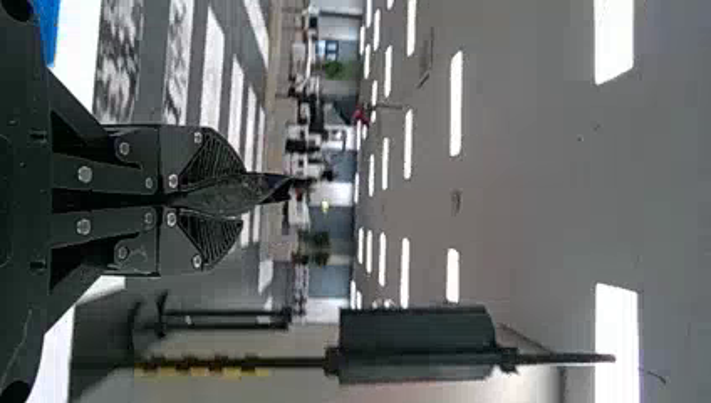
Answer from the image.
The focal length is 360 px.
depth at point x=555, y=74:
2.5 m
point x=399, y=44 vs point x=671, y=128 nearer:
Point x=671, y=128
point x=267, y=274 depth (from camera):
6.6 m
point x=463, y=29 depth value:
4.2 m
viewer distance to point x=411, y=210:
6.1 m
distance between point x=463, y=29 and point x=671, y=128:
3.0 m
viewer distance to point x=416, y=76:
6.1 m
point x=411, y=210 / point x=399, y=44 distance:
3.6 m
